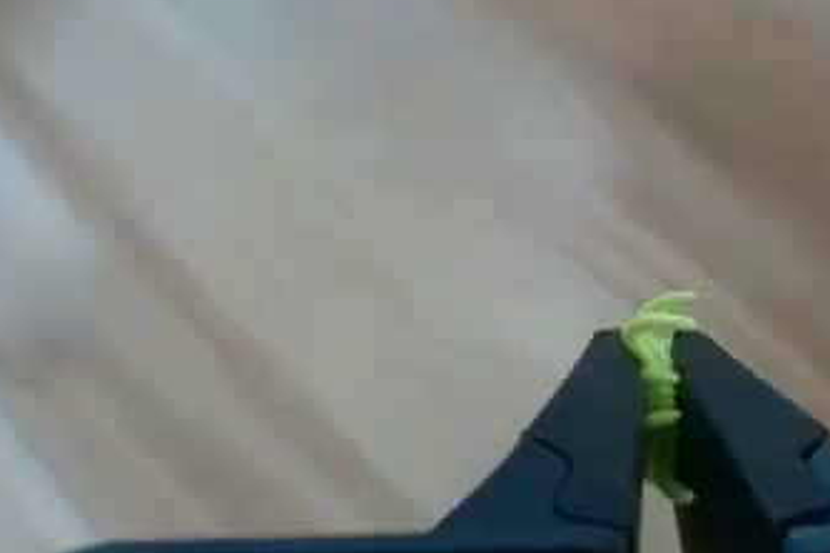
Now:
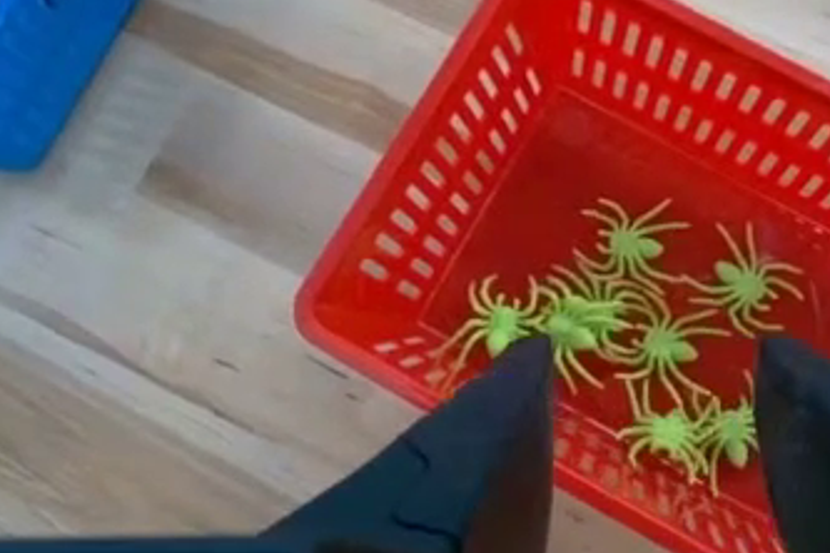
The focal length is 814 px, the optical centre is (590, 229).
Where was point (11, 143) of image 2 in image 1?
out of view
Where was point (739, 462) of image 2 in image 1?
out of view
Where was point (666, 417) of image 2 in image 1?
out of view
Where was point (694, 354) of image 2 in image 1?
out of view
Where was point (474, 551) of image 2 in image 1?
on the gripper
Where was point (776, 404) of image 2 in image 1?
on the gripper
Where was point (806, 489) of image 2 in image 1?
on the gripper
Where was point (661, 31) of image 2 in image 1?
out of view
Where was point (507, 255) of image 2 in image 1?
out of view
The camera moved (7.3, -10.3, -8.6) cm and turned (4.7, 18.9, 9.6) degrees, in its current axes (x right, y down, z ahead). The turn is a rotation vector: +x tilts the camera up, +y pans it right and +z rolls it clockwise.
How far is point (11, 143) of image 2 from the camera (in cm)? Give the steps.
Same point in image 1: out of view, so can't triangulate
Estimated depth ≈ 22.5 cm
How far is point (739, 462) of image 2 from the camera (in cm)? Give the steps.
Same point in image 1: out of view, so can't triangulate
Estimated depth ≈ 23.0 cm
